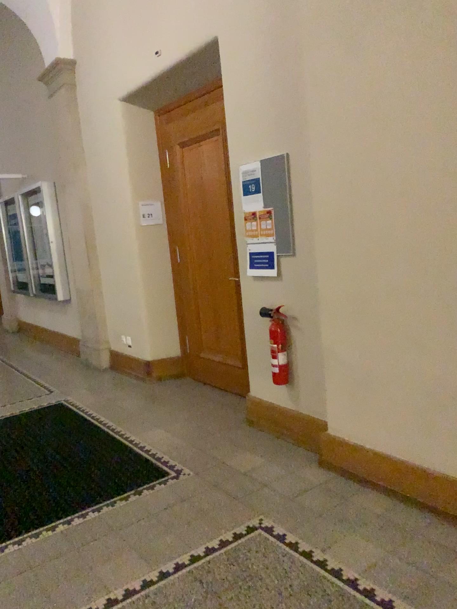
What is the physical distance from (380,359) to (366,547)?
0.86m

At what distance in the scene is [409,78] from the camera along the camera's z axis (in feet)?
7.12

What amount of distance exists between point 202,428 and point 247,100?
2274mm

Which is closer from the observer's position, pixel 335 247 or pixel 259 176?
pixel 335 247

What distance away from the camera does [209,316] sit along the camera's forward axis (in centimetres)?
453

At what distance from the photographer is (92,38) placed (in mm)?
4848

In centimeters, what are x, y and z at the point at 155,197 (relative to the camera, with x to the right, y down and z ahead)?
(-69, -95, 482)

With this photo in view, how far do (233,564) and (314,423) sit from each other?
1149mm

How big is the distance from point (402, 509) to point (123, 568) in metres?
1.32

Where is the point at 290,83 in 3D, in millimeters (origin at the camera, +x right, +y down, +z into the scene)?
(358, -1220, 2881)

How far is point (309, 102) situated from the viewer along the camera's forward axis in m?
2.67

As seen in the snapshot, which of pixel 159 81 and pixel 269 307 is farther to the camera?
pixel 159 81

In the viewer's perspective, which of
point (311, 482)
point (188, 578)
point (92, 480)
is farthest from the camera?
point (92, 480)

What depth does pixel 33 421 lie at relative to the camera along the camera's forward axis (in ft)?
13.4

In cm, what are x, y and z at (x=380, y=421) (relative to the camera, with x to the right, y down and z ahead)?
(78, 63, 258)

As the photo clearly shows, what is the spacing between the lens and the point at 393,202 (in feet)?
7.63

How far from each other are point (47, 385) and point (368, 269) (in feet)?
11.9

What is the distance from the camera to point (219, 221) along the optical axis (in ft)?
13.7

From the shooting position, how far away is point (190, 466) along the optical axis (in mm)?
3082

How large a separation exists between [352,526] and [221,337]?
7.48 feet

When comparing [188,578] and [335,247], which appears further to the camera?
[335,247]

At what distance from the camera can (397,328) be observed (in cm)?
242

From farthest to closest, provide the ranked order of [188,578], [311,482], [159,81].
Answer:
[159,81] > [311,482] > [188,578]
